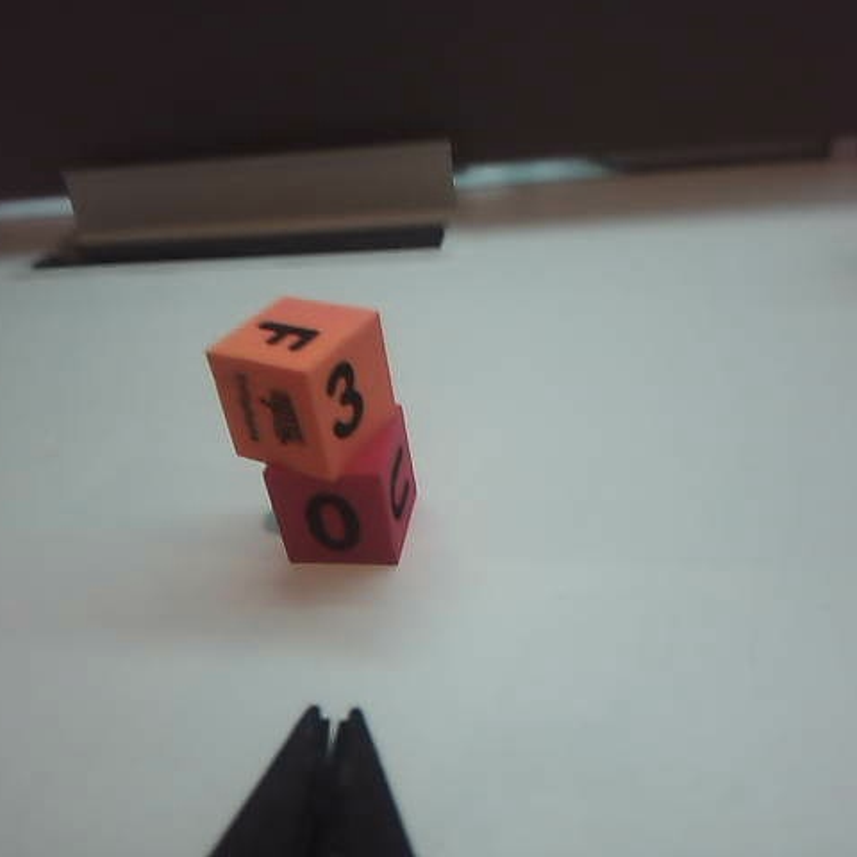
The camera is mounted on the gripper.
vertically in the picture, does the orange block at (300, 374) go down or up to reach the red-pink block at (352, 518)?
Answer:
down
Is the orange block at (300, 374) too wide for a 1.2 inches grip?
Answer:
yes
